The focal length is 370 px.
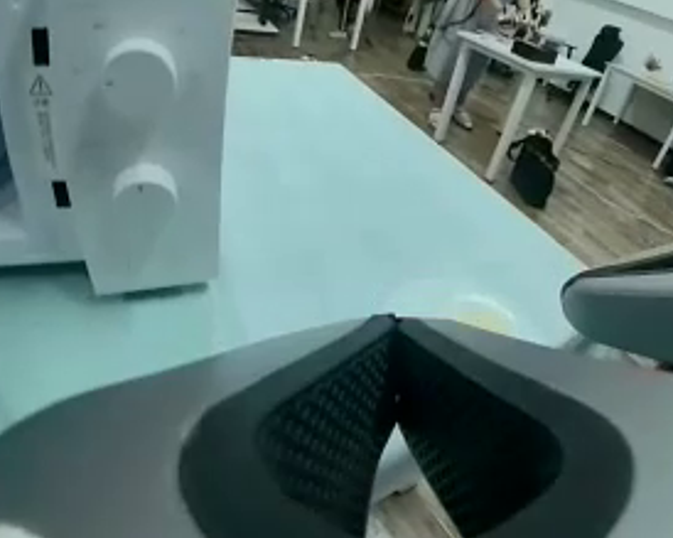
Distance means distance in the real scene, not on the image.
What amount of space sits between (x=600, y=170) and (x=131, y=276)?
10.575ft

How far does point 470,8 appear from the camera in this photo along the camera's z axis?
1810 mm

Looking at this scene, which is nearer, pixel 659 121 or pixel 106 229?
pixel 106 229

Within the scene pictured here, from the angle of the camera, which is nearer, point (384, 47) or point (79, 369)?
point (79, 369)

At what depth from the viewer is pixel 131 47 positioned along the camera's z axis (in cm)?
14.4

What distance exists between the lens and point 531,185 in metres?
1.92

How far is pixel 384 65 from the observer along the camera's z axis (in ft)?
10.79

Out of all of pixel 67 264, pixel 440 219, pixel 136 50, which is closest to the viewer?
pixel 136 50

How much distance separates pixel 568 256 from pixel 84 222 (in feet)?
1.62

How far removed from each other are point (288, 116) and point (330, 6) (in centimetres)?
432.8

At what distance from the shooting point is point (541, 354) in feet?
0.27

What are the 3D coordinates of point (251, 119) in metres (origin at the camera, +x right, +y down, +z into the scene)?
(-0.137, -0.223, 0.537)

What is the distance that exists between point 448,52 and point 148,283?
243.7 centimetres

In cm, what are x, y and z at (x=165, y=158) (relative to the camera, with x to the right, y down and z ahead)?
(-10.3, -6.0, 20.7)

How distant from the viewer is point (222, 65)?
0.581ft

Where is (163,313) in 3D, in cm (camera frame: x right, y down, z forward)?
(-13.3, 3.9, 29.3)

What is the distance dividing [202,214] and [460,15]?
7.884ft

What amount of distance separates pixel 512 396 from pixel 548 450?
0.01 metres

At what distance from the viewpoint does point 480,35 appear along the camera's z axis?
5.788ft

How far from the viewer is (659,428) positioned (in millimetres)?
50

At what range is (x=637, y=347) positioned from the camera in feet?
0.39

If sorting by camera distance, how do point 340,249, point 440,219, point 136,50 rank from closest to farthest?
1. point 136,50
2. point 340,249
3. point 440,219

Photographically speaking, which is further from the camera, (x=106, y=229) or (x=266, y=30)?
(x=266, y=30)
